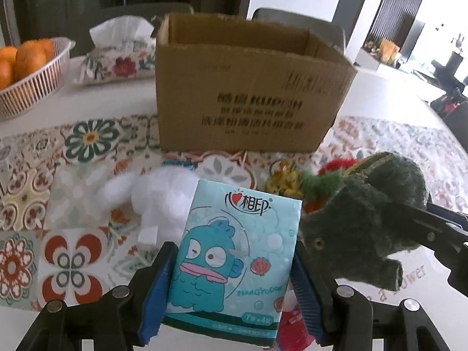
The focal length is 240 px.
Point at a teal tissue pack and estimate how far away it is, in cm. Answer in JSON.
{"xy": [234, 251], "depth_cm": 10.0}
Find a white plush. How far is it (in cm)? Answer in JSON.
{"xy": [161, 197], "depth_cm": 20.0}
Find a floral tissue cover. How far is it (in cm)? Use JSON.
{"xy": [118, 57], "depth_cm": 37.0}
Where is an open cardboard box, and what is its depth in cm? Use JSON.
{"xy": [250, 92], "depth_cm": 24.9}
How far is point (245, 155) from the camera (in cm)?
33.3
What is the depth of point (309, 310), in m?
0.08
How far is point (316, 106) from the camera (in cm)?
27.4
